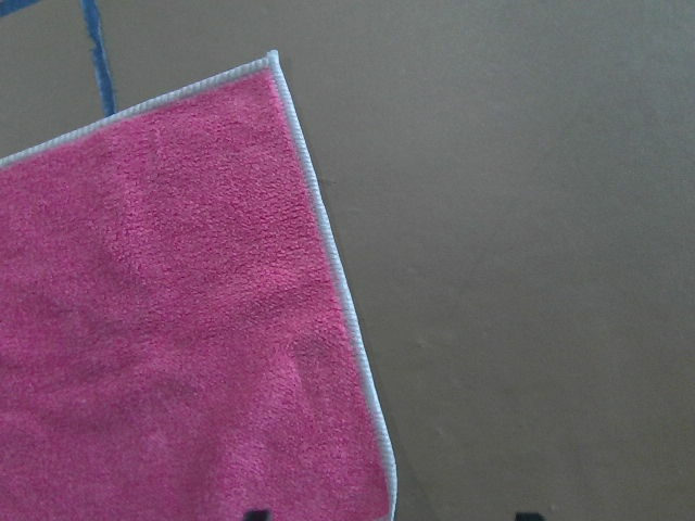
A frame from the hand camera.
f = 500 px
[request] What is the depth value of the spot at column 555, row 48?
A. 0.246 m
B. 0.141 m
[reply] A
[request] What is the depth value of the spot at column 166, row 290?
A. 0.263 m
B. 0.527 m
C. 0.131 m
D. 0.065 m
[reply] A
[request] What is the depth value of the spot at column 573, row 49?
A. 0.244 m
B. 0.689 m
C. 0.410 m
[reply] A
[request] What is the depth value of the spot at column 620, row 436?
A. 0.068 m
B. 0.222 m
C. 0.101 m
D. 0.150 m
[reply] B
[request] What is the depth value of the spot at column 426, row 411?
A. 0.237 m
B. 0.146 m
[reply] A
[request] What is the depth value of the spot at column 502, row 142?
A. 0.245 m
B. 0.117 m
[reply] A
